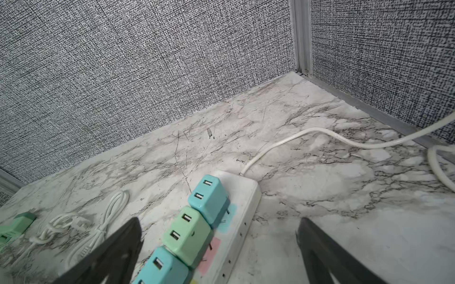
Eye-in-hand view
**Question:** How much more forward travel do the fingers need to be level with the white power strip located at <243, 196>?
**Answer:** around 9.9 centimeters

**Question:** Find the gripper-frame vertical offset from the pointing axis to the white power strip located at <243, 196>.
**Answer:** 7.6 centimeters down

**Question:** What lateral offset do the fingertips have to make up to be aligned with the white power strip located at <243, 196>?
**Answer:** 2.8 centimeters right

